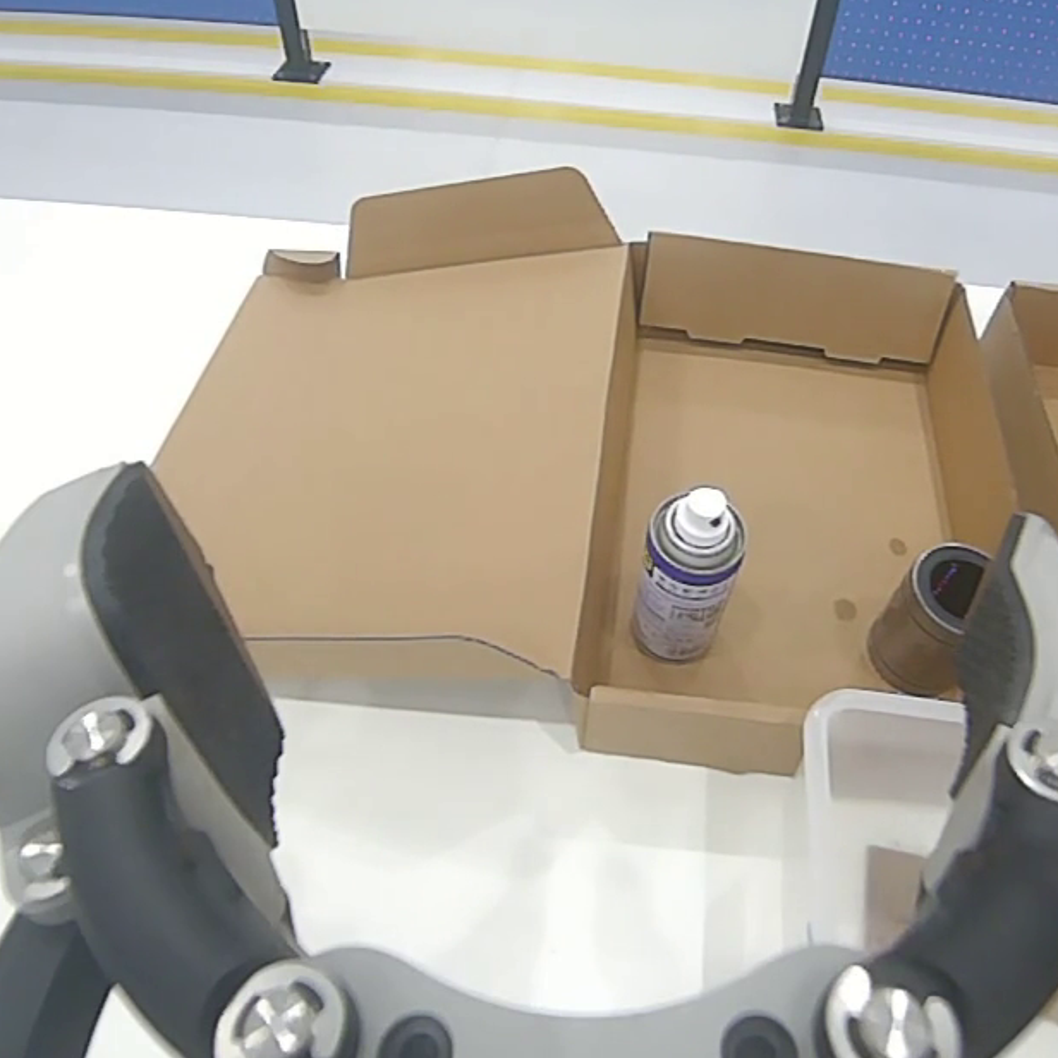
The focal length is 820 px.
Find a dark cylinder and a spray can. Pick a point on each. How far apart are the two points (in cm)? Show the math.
Dark cylinder: at (924, 643), depth ≈ 39.0 cm
Spray can: at (689, 579), depth ≈ 35.9 cm
Offset across the image ≈ 12.1 cm
Depth offset = 39.0 − 35.9 = 3.1 cm
Distance = √(offset across the image² + depth offset²) = √(12.1² + 3.1²) = 12.5 cm
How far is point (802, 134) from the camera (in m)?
2.308
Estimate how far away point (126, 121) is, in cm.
221.6
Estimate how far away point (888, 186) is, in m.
2.196
